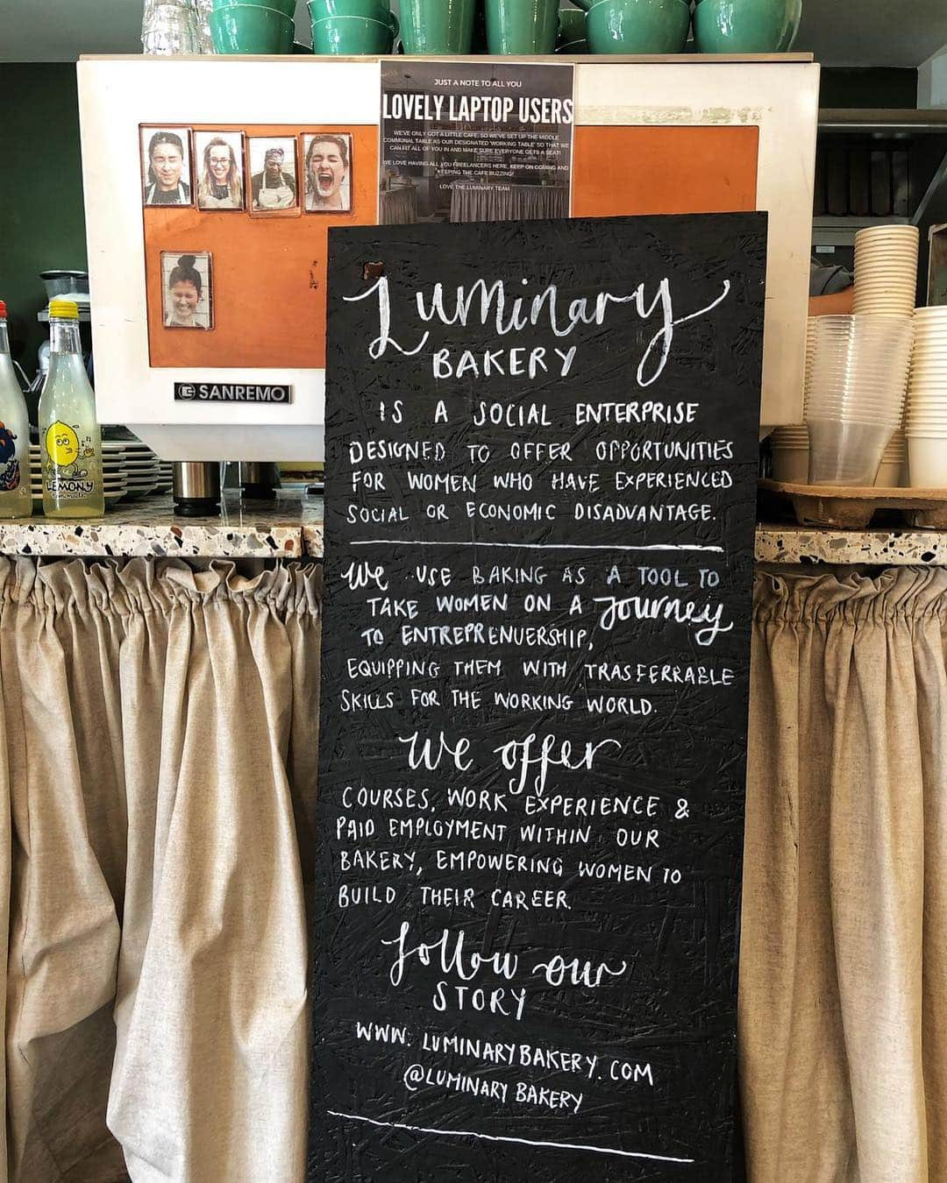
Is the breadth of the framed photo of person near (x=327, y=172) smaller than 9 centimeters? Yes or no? Yes.
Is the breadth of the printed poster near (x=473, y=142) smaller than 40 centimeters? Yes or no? Yes.
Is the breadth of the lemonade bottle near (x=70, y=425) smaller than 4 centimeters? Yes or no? No.
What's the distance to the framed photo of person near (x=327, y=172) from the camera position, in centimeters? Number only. 125.9
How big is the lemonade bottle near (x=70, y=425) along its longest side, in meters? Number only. 0.245
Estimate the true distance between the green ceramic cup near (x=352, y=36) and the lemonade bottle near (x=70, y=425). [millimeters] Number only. 533
